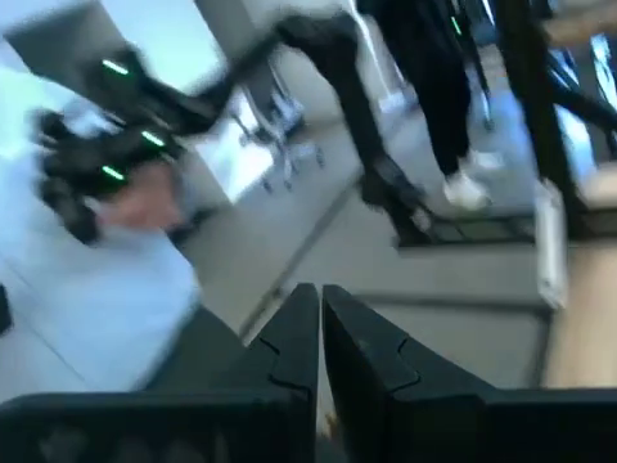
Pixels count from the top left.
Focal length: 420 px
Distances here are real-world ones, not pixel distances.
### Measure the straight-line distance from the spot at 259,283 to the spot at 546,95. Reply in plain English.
distance from the spot at 259,283 to the spot at 546,95 is roughly 2.24 m

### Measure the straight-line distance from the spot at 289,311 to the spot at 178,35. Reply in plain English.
distance from the spot at 289,311 to the spot at 178,35 is roughly 3.91 m

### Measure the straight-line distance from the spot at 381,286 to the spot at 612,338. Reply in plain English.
distance from the spot at 381,286 to the spot at 612,338 is roughly 1.59 m

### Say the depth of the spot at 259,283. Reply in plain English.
The camera is separated from the spot at 259,283 by 2.62 m.

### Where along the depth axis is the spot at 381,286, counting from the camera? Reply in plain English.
The range from the camera to the spot at 381,286 is 2.07 m.

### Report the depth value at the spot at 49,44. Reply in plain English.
As far as I can tell, the spot at 49,44 is 2.81 m from the camera.

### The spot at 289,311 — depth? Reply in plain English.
The spot at 289,311 is at a depth of 0.09 m.

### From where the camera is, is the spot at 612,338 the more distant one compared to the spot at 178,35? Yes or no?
no

